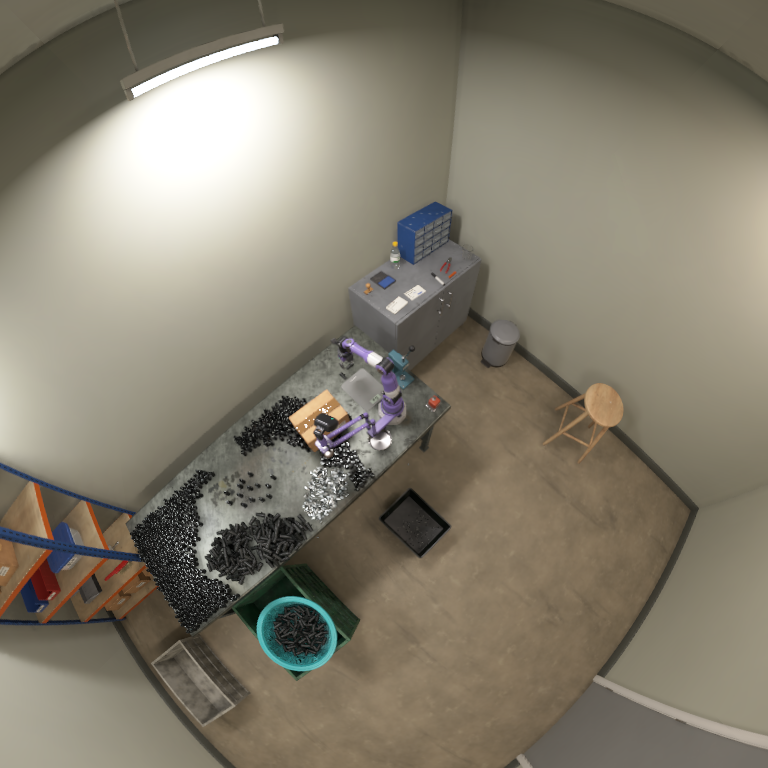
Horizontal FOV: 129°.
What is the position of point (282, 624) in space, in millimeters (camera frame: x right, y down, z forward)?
(-574, 1360, 1536)

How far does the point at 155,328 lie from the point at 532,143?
2.229 meters

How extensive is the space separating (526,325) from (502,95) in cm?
177.2

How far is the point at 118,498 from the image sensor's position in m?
1.698

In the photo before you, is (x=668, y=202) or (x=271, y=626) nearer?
(x=668, y=202)

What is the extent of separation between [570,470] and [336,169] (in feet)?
8.643

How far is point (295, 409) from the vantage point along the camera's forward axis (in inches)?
70.71

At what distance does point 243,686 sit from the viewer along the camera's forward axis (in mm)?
1639

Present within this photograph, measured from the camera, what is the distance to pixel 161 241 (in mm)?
1081

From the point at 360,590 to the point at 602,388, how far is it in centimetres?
217.5

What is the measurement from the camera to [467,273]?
2310 mm

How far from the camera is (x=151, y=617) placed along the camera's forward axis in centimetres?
184.8

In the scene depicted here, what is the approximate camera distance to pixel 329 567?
212.6 cm

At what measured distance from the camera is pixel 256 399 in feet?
7.478

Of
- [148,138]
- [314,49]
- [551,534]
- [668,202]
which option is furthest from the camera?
[551,534]

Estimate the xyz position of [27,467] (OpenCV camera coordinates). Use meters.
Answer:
(-1.813, 0.425, 1.010)

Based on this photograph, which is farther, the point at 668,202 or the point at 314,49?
the point at 668,202

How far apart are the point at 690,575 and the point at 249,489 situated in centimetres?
314.7

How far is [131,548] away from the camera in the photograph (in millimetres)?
1666

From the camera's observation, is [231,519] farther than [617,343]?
No

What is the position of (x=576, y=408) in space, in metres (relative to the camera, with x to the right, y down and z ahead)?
(1.667, 0.212, 2.628)

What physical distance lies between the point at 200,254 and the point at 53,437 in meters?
1.180

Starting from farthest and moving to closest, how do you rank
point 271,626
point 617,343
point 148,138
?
1. point 617,343
2. point 271,626
3. point 148,138
